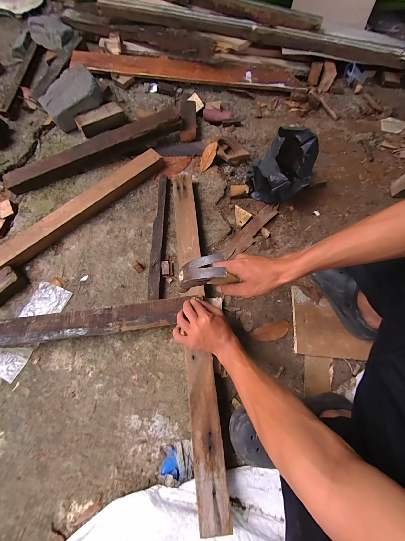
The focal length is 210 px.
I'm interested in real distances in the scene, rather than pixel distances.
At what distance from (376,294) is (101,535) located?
0.736 m

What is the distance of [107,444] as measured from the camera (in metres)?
0.468

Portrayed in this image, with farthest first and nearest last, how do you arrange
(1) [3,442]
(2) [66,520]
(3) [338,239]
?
(1) [3,442]
(2) [66,520]
(3) [338,239]

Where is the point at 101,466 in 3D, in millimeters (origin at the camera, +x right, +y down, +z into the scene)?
(-214, 415, 456)

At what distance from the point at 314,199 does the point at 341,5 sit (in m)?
0.928

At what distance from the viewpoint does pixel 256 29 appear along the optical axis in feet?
2.594

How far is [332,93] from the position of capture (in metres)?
0.849

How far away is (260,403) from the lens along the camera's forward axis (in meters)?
0.292

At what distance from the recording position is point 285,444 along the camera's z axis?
23.5 centimetres

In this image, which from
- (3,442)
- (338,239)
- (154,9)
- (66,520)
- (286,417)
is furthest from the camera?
(154,9)

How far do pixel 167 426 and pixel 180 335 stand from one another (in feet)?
0.719

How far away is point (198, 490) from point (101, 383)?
290mm

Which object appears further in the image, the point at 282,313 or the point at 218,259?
the point at 282,313

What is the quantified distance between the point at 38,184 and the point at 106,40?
61.4 centimetres

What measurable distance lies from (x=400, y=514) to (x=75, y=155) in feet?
2.923

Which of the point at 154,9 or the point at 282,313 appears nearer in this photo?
the point at 282,313

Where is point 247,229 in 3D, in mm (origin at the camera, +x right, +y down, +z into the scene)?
(137, -125, 653)

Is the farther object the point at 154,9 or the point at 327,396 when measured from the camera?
the point at 154,9

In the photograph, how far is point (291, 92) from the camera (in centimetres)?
80.6

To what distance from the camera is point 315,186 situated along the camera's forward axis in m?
0.694

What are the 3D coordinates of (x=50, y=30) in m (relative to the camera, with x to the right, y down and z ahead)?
(-0.559, -0.880, 0.790)

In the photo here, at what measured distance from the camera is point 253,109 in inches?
31.71

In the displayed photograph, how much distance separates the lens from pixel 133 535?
0.398m
